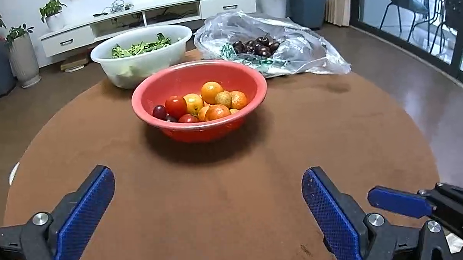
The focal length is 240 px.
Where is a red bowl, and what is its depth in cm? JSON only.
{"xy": [186, 78], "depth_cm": 43.1}
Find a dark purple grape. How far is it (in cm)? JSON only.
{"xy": [160, 113], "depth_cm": 32.7}
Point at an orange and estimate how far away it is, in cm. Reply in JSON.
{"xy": [211, 89], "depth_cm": 36.5}
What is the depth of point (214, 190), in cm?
26.1
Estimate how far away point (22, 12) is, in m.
1.732
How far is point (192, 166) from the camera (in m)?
0.297
